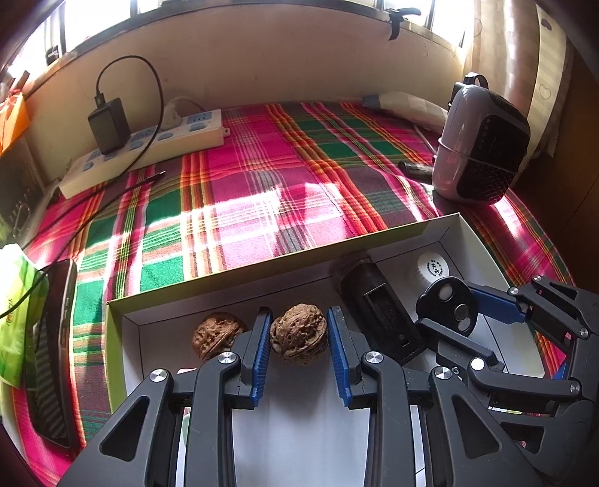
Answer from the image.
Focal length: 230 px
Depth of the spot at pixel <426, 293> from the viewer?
Around 12.3 centimetres.
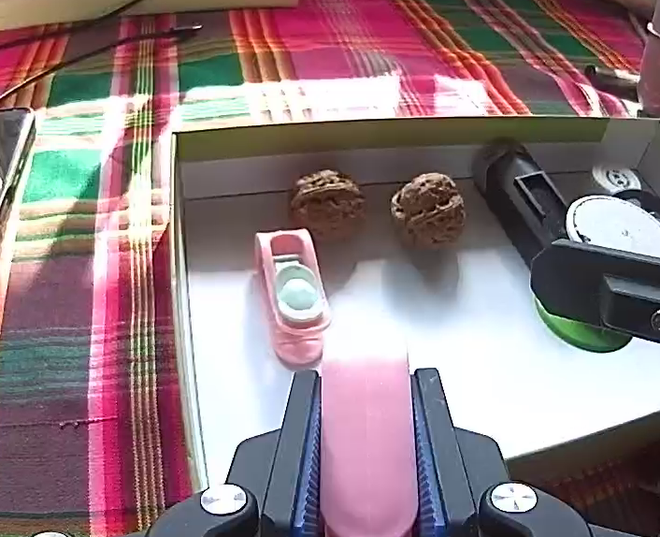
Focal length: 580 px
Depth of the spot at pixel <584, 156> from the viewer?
Around 26.0 centimetres.
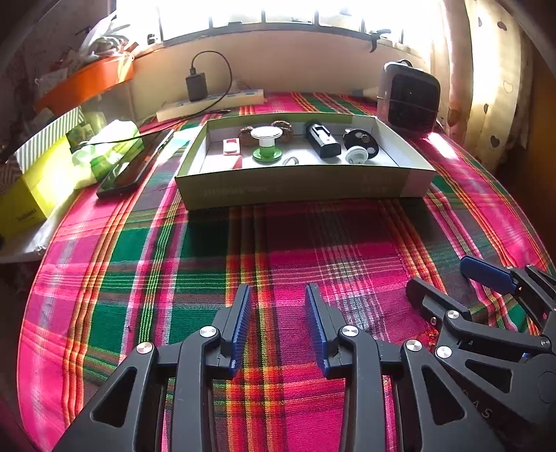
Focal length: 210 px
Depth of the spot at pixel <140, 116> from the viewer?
Around 45.8 centimetres.
